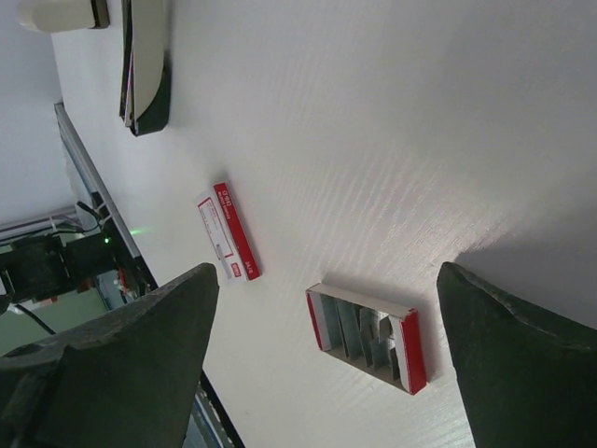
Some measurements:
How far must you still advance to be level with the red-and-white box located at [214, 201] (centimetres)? 10.3cm.
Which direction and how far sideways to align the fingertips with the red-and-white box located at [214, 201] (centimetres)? Left: 7.8cm.
